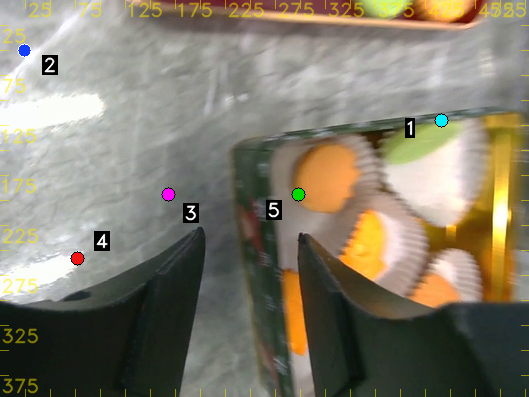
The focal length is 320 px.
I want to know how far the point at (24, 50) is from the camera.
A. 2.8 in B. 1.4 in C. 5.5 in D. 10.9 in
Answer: C
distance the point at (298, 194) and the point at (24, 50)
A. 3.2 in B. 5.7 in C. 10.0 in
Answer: B
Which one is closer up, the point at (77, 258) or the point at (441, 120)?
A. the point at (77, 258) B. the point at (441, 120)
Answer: A
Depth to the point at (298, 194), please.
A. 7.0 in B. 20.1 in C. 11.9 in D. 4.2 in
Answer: A
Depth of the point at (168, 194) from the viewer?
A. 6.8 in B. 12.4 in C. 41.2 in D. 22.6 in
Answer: A
